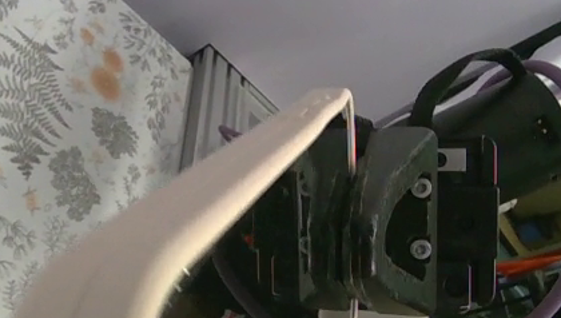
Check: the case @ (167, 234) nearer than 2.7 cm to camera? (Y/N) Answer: N.
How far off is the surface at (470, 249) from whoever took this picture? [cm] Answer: ~22.5 cm.
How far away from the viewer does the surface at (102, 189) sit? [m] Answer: ~0.525 m.
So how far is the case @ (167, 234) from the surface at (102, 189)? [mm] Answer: ~500 mm.
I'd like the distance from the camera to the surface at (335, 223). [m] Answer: ~0.163 m.
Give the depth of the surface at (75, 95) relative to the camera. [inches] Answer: ~21.6 in.
